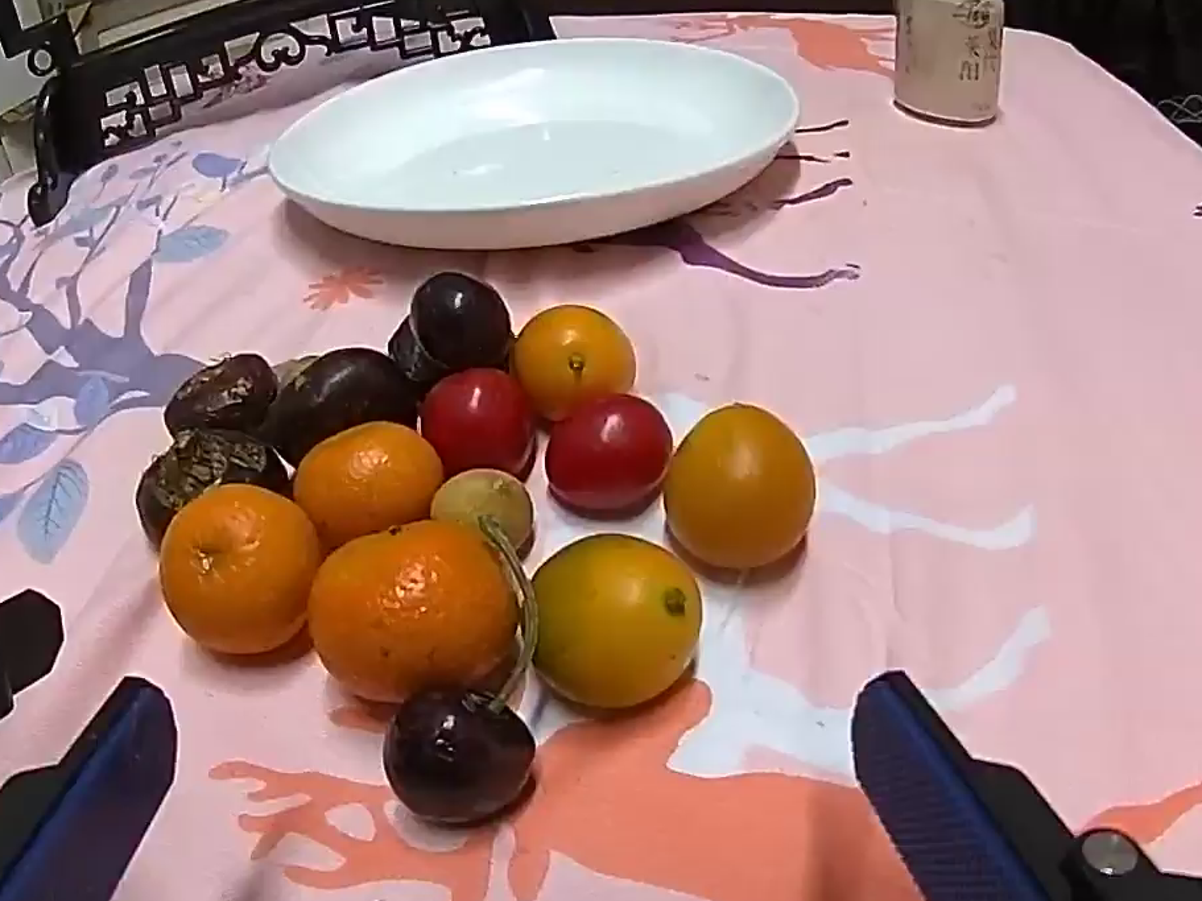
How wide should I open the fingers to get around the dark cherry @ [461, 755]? about 0.027 metres
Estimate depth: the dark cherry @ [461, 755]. about 0.137 metres
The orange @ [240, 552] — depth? about 0.172 metres
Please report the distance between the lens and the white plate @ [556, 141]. about 0.394 metres
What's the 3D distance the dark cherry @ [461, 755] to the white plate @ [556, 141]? about 0.334 metres
